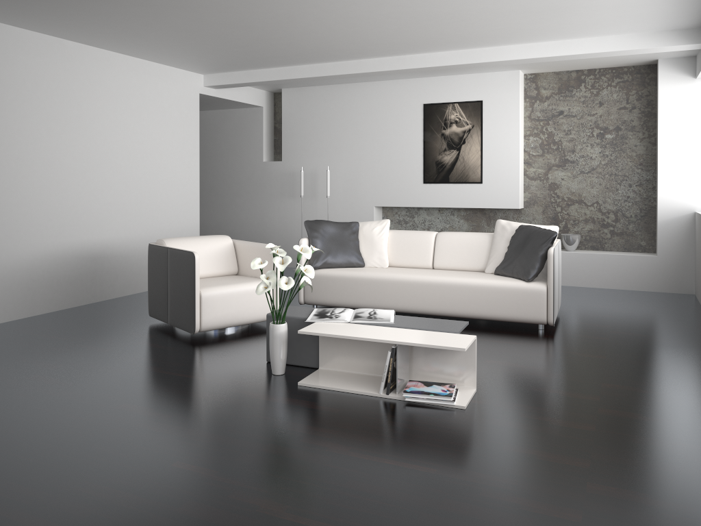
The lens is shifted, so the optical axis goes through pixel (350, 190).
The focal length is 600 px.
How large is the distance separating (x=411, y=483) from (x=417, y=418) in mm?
648

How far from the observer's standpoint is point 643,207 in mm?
6790

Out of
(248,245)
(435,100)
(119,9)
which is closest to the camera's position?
(119,9)

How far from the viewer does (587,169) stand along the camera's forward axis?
23.1 ft

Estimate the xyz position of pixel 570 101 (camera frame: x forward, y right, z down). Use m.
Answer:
(7.11, 2.60, -1.05)

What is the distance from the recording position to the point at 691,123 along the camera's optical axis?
6.34m

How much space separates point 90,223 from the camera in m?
5.85

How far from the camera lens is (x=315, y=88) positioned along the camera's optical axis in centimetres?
823

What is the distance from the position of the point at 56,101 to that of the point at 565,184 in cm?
553

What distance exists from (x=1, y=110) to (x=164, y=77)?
203 cm

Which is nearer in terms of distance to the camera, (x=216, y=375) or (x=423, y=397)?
(x=423, y=397)

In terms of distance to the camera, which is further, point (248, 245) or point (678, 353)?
point (248, 245)

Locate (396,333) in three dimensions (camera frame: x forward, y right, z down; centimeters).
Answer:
(341, 26, 81)

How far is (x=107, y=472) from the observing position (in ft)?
7.95

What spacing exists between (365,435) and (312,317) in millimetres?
1088

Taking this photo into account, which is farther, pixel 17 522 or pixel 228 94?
pixel 228 94

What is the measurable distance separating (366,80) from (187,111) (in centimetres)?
229

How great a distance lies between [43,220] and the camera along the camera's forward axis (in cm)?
539

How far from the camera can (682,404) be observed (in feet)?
10.4

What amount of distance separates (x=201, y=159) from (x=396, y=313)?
4774 mm

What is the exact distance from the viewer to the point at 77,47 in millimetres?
5708

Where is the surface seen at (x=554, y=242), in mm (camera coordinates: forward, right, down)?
(5155, 1747, 446)

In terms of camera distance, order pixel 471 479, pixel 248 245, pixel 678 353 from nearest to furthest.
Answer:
pixel 471 479, pixel 678 353, pixel 248 245
